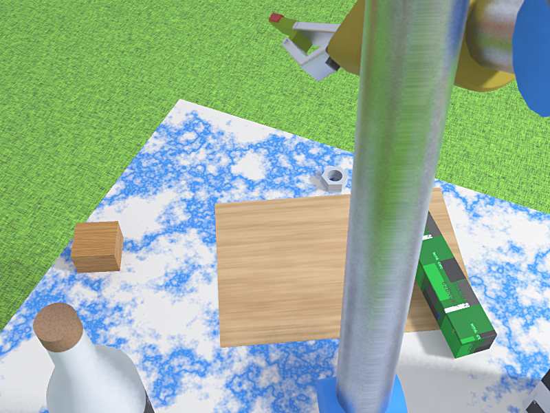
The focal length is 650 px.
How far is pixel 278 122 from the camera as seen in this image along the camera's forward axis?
83.19 inches

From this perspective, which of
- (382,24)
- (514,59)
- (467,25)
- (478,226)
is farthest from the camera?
(478,226)

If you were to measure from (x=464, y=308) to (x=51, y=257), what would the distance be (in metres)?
1.338

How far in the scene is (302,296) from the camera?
0.806 metres

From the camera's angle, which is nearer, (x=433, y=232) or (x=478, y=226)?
(x=433, y=232)

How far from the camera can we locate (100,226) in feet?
2.716

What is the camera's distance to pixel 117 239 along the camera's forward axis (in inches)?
32.53

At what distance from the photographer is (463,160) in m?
2.008

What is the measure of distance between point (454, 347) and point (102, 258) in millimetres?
432

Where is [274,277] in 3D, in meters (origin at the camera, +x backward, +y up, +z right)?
(-0.823, -0.089, 0.000)

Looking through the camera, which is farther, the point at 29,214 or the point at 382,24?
the point at 29,214

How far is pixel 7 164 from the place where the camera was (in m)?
2.008

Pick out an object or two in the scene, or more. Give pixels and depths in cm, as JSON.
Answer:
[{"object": "box", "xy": [452, 296], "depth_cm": 76.2}, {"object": "block", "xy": [97, 246], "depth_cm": 80.8}, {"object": "nut", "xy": [335, 174], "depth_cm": 91.8}]

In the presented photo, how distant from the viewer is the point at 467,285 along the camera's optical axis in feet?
2.528

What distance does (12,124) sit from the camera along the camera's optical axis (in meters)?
2.116

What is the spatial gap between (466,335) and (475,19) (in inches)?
18.80

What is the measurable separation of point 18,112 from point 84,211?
1.646 ft

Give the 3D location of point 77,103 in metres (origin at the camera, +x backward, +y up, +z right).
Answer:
(-2.173, 0.341, -0.656)
